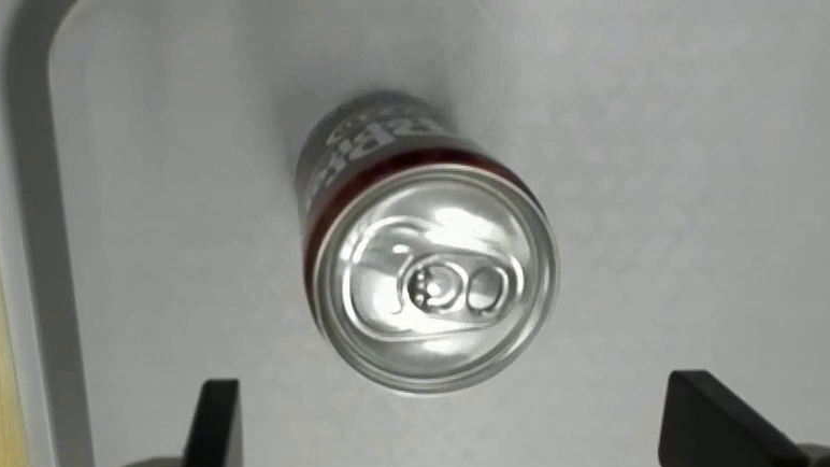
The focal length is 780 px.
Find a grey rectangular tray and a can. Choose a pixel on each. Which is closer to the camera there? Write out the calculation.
Grey rectangular tray: pixel (720, 92), depth ≈ 25.8 cm
Can: pixel (429, 242), depth ≈ 16.9 cm
Depths: 16.9 < 25.8
Closer to the camera: can
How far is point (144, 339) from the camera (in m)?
0.288
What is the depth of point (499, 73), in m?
0.255
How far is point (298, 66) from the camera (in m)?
0.253
